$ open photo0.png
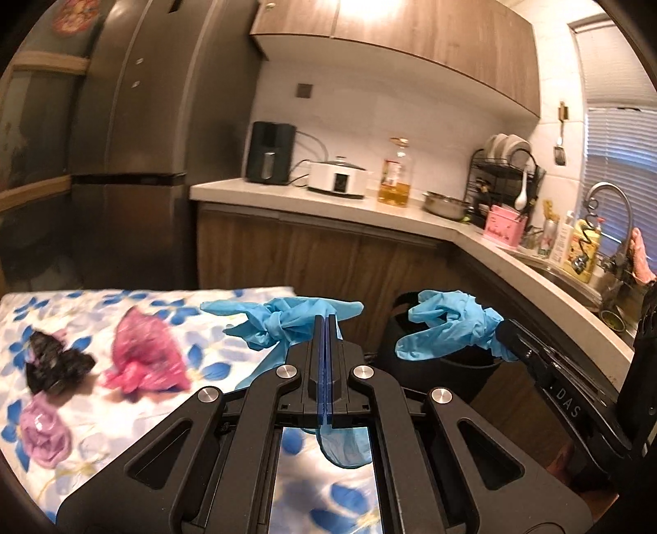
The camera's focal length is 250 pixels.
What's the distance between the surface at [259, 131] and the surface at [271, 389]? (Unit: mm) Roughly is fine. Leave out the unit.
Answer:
1184
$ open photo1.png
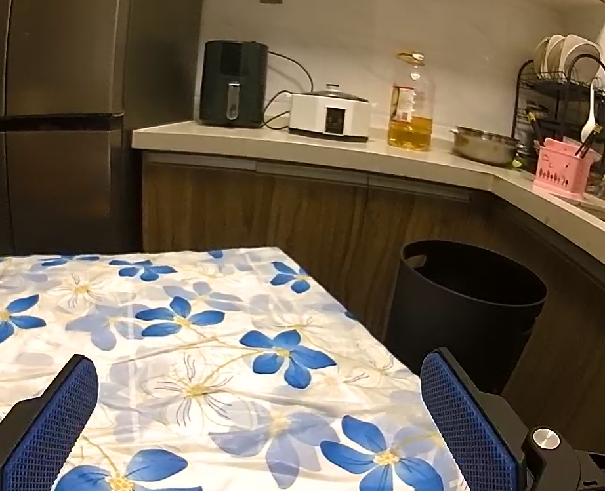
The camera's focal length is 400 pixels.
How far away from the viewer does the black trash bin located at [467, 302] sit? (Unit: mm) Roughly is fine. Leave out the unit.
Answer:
433
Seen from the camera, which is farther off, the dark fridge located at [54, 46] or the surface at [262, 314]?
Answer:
dark fridge located at [54, 46]
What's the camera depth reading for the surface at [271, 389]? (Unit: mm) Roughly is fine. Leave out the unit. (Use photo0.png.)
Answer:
71
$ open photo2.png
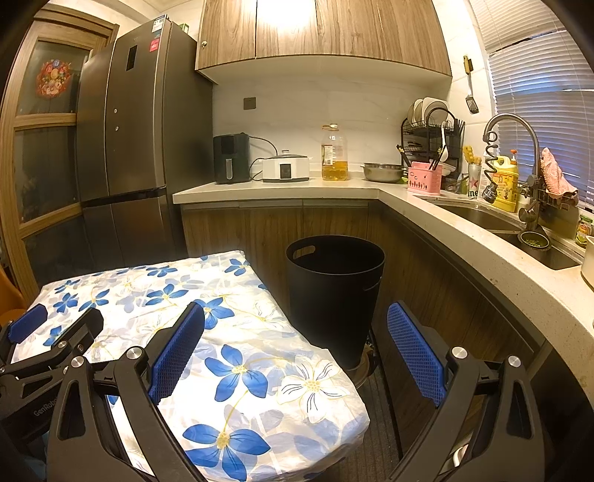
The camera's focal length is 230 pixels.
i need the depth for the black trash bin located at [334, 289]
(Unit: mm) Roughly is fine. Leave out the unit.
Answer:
416
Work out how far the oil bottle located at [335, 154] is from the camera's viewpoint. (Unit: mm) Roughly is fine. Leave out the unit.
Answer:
1243
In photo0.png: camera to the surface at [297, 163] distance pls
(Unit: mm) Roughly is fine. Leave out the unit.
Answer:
1230
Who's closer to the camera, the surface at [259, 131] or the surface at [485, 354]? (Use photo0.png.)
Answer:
surface at [485, 354]
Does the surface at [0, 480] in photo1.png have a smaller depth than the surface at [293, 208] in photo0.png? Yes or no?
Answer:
yes
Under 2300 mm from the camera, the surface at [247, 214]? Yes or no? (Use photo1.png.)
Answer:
yes
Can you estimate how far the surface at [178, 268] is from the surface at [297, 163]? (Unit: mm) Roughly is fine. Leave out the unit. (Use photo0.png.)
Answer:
790
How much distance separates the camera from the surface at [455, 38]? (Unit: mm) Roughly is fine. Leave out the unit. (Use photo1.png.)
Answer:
1380
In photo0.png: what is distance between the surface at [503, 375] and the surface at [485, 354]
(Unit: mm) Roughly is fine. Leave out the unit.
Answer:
210
